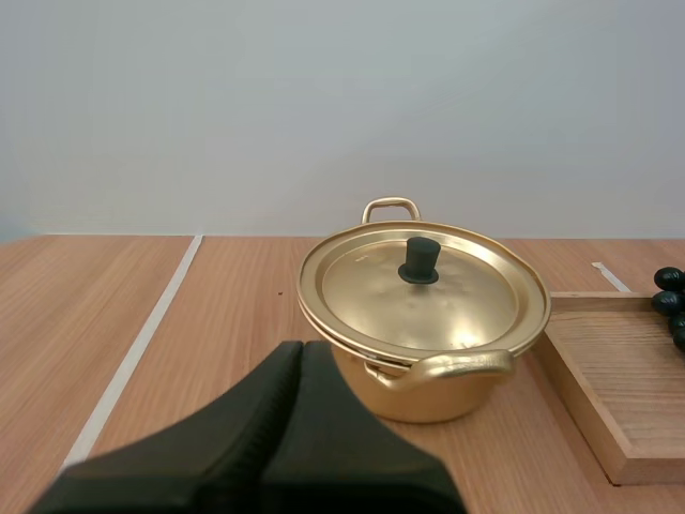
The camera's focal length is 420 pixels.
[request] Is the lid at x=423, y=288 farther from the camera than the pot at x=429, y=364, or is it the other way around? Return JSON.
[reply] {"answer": "lid"}
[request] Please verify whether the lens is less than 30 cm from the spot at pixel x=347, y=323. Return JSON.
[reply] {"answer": true}
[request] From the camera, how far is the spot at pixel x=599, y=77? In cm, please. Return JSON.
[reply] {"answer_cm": 41.2}
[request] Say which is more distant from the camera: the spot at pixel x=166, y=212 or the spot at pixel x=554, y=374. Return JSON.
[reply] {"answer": "spot at pixel x=166, y=212"}
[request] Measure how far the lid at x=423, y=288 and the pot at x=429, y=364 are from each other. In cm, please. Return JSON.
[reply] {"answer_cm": 7.8}
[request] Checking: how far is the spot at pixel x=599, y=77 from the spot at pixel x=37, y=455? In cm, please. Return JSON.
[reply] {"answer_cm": 55.0}
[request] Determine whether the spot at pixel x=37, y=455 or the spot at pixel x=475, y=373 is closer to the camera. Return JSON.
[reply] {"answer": "spot at pixel x=475, y=373"}
